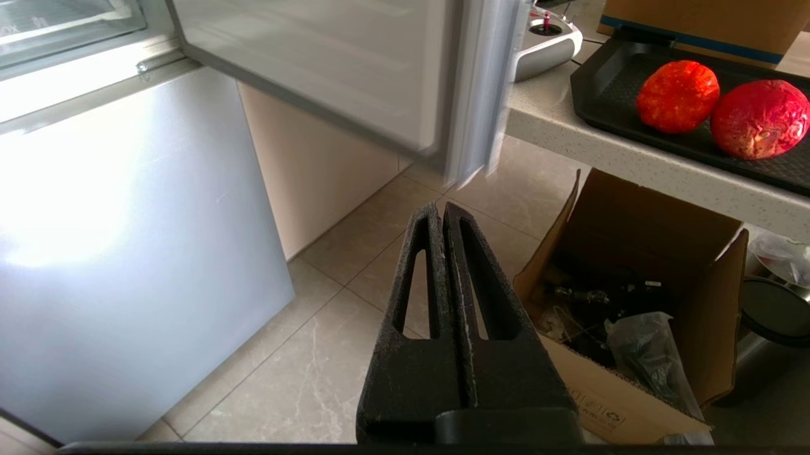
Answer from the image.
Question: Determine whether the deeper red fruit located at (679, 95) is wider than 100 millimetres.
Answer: No.

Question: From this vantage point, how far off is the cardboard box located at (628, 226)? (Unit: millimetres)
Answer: About 1190 millimetres.

